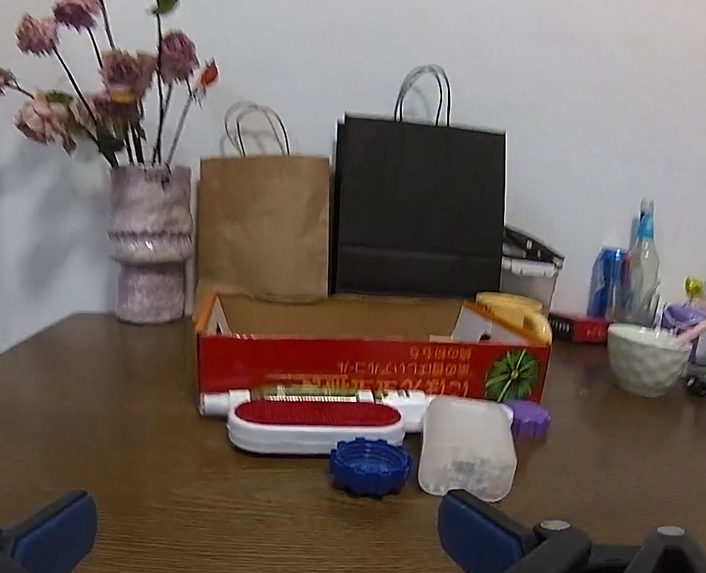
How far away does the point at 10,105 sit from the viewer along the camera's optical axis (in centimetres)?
78.4

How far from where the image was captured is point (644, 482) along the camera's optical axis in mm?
361

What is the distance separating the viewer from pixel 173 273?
77.4 cm

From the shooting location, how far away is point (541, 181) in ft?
3.005

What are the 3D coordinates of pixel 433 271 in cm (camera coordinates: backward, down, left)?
(-79.5, -2.3, -12.0)

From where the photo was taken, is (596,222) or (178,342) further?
(596,222)

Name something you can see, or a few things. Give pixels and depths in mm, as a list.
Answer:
- black paper bag (420, 200): 783 mm
- blue scalloped lid (369, 466): 326 mm
- brown paper bag (265, 222): 806 mm
- green-and-red label (315, 396): 424 mm
- frosted translucent plastic container (468, 448): 332 mm

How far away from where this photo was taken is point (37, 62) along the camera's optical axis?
77.9 cm

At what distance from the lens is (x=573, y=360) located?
2.397 ft

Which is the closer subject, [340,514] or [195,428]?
[340,514]

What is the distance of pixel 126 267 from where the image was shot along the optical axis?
2.474 ft

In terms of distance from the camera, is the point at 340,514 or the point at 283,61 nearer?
the point at 340,514

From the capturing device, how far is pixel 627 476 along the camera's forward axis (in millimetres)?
372

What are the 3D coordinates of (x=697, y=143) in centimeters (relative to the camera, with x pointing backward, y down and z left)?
(-94.2, -32.4, -73.7)

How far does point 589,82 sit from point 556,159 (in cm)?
17.7

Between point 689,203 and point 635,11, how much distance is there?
0.405 meters

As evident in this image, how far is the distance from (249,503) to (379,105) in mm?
720

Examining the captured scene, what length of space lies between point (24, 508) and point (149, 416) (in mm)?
166
